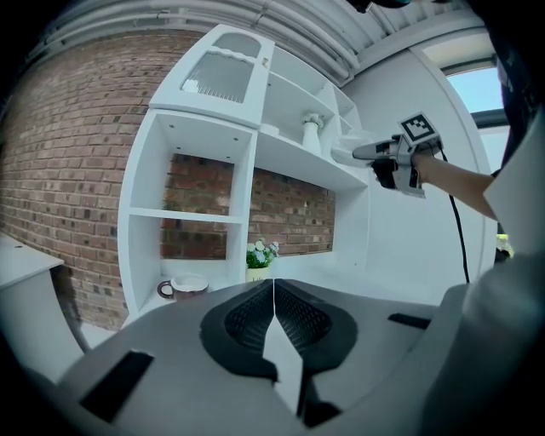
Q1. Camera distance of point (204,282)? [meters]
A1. 0.303

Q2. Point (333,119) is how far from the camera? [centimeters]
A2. 52.1

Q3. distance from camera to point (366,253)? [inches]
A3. 24.6

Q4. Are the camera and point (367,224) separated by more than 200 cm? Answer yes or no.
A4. No

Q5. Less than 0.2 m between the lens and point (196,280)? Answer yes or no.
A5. No

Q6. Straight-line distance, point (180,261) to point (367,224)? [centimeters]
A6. 92.0

